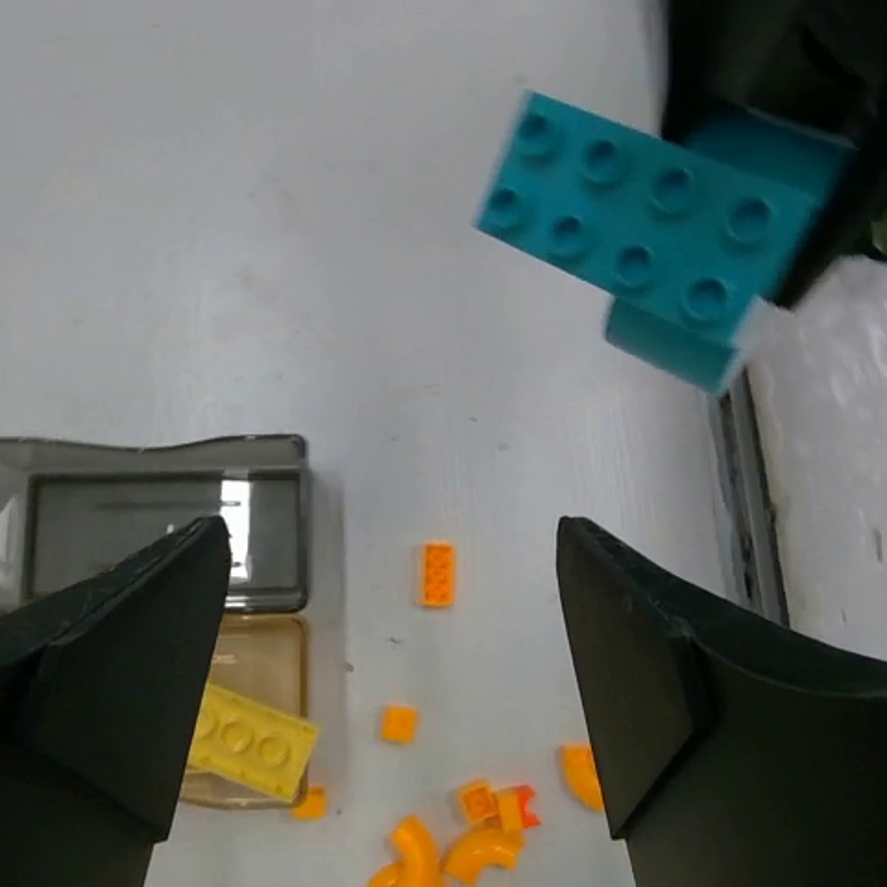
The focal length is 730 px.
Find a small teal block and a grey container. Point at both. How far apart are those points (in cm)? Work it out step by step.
Small teal block: at (671, 230), depth ≈ 14.8 cm
Grey container: at (43, 512), depth ≈ 38.1 cm
Offset in the image plane ≈ 26.2 cm
Depth offset = 38.1 - 14.8 = 23.3 cm
Total distance = √(offset in the image plane² + depth offset²) = √(26.2² + 23.3²) = 35.1 cm
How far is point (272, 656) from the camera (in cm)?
31.9
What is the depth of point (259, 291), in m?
0.412
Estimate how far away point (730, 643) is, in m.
0.081
